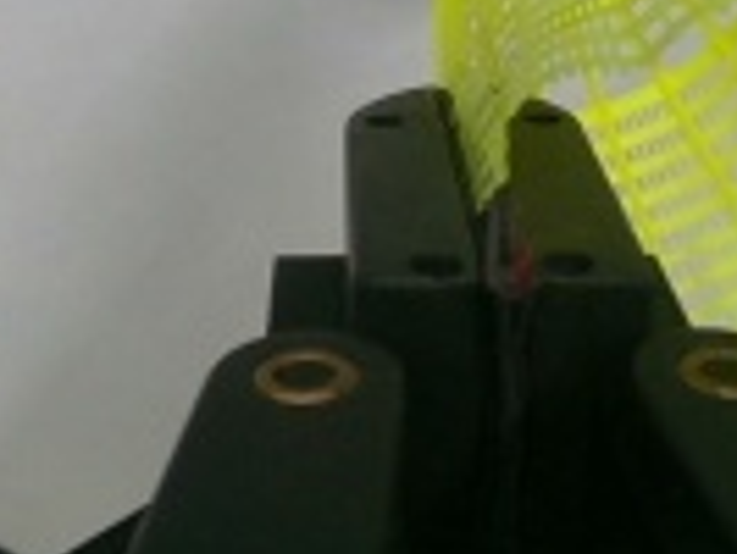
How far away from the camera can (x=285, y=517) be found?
0.216ft

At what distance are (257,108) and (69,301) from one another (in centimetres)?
4.6

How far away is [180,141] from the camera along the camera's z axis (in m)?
0.207

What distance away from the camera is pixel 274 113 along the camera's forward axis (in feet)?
0.683

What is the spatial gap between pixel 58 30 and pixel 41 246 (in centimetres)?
3.9

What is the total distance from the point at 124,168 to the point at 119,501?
56 mm

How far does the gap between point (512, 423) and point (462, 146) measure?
0.110 ft

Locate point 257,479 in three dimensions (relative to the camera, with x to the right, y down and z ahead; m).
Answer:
(-0.006, 0.012, 0.069)

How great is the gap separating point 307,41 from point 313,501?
0.505 feet

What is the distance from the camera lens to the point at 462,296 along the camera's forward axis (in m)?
0.087

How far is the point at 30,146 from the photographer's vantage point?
0.207 m

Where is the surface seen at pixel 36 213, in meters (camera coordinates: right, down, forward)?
(-0.056, -0.011, 0.204)

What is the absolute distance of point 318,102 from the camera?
0.209 m

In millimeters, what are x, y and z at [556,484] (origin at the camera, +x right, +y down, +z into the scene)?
(14, 15, 87)

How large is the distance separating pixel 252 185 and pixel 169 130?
0.058 feet

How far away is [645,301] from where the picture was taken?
8.5 cm

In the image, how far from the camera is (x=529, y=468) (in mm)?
87

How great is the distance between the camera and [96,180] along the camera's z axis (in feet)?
0.673
